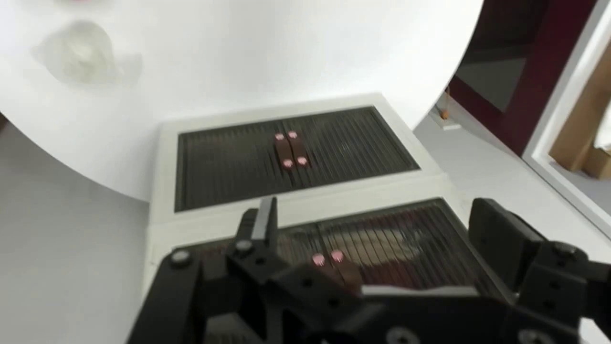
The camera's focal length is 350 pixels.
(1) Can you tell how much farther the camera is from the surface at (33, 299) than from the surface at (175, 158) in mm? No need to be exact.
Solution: Around 125 mm, I think.
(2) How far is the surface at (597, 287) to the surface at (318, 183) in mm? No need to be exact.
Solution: Estimated: 446 mm.
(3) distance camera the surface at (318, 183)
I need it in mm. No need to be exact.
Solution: 551 mm or so.
